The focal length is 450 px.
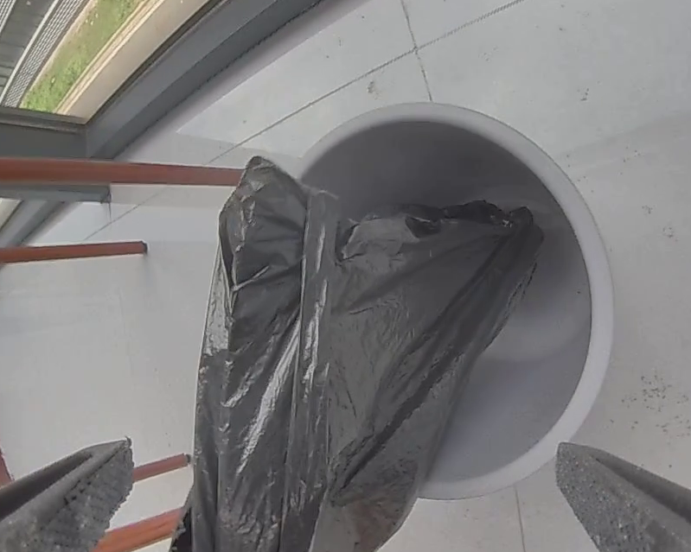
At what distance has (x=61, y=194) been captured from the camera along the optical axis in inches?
34.12

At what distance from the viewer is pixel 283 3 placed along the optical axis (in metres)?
0.543

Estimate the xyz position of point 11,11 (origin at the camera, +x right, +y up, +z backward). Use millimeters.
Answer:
(-541, 412, -541)

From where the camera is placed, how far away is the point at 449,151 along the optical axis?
274 mm

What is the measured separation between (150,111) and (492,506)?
820 millimetres

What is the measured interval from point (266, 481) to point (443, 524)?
18.20 inches

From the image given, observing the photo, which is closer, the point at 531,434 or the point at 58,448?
the point at 531,434

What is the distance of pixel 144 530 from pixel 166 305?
1.610ft

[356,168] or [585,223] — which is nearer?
[585,223]

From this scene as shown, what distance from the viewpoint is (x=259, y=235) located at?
0.402 feet

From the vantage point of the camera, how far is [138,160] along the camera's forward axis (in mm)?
845

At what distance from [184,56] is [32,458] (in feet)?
5.890

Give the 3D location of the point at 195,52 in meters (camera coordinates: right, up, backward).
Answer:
(-0.238, 0.350, -0.636)

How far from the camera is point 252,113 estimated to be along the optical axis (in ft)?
2.110

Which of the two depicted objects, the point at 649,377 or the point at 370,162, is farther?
the point at 649,377

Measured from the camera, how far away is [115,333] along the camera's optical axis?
0.958 meters

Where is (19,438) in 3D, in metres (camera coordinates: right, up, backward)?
(-1.453, -0.757, -1.699)

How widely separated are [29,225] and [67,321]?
1.217 feet

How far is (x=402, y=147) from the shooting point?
27.0 centimetres

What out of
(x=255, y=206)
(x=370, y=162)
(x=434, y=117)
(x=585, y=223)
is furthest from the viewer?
(x=370, y=162)

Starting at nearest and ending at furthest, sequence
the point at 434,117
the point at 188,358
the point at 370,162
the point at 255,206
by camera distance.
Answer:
the point at 255,206 < the point at 434,117 < the point at 370,162 < the point at 188,358

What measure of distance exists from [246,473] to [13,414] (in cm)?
224.5

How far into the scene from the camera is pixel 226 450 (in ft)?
0.448
